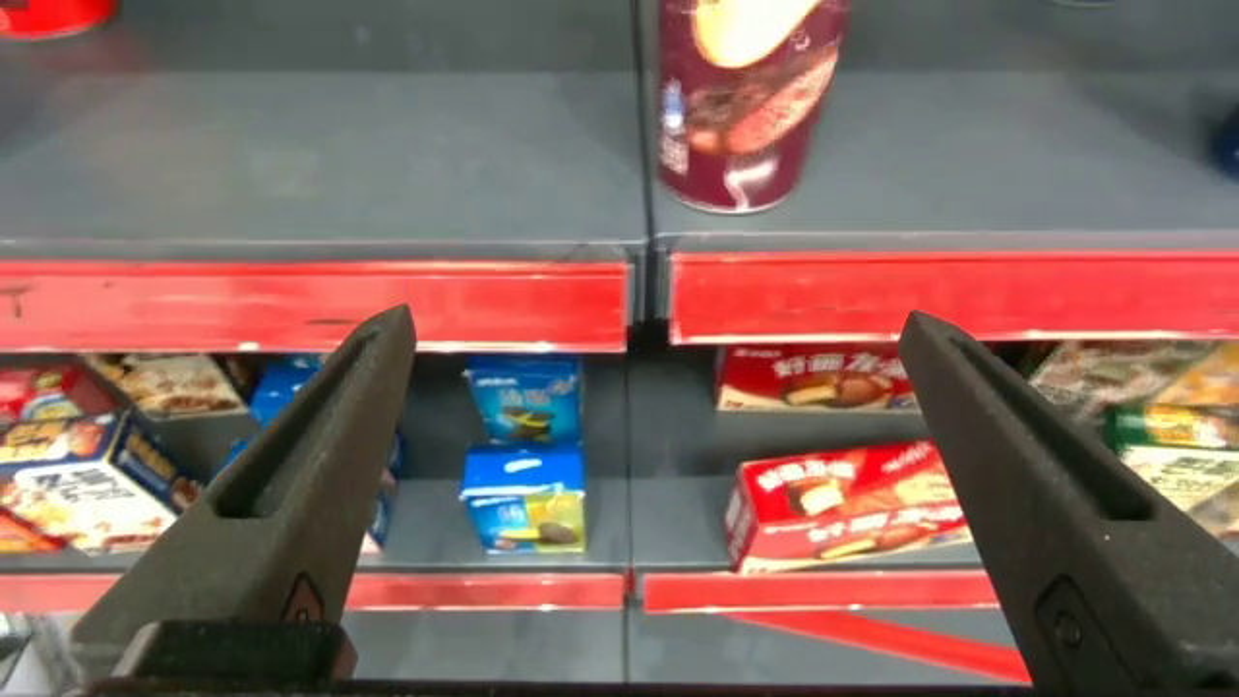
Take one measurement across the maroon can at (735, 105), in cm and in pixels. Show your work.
True span ≈ 6.0 cm
Opposite edges: (661, 104), (820, 107)
Span in the image = sqrt((820 - 661)^2 + (107 - 104)^2) = 159 px
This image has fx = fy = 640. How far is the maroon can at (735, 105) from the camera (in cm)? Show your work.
Distance = focal length * true span / span in the image = 640 * 6.0 / 159 = 24.2 cm
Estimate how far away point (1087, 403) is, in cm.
58.8
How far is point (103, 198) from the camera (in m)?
0.284
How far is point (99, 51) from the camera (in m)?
0.368
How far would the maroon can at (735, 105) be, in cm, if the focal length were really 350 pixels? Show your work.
Distance = focal length * true span / span in the image = 350 * 6.0 / 159 = 13.2 cm
